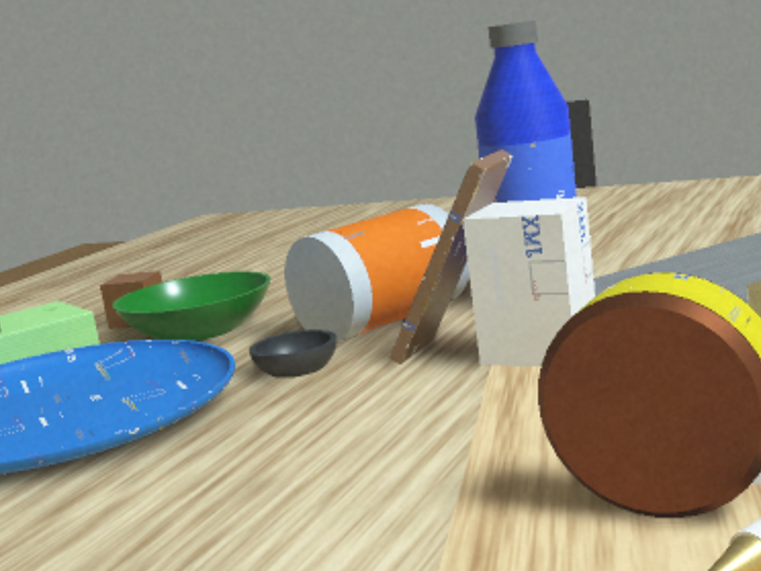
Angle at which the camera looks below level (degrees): 13 deg
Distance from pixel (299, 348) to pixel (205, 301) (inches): 6.5 inches
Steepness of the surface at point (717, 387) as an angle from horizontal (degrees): 90 deg
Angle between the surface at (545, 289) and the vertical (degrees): 0 deg
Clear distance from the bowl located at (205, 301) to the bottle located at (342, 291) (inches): 1.3 inches
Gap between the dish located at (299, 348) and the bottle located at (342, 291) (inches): 0.7 inches
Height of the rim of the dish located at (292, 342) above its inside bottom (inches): 0.5 inches
